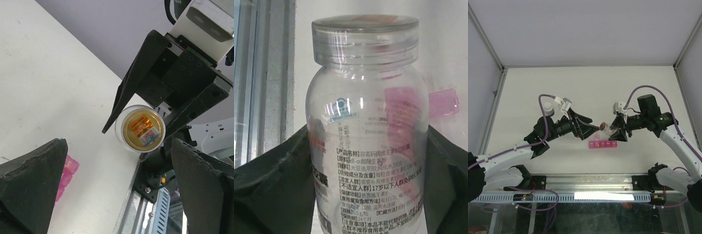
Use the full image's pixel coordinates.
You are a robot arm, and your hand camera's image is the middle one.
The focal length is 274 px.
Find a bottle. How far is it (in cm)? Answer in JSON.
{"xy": [366, 156], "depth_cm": 9.7}
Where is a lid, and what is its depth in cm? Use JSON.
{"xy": [365, 40], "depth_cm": 8.8}
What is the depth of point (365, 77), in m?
0.09
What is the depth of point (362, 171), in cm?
9.9
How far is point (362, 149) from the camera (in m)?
0.10
